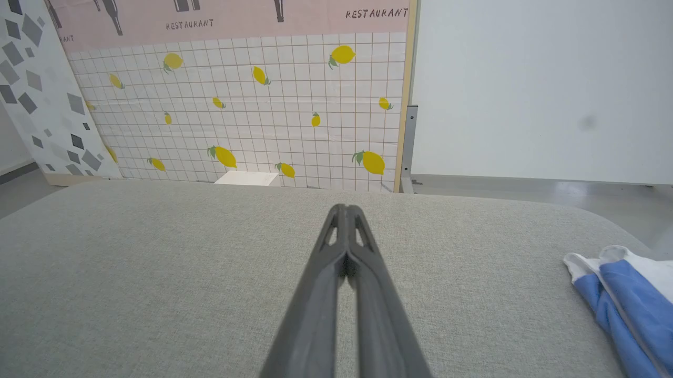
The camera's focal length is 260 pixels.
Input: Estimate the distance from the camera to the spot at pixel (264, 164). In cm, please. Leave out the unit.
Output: 103.7
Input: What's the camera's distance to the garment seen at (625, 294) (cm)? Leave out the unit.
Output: 21.8
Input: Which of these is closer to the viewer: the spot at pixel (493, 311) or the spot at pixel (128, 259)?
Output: spot at pixel (493, 311)
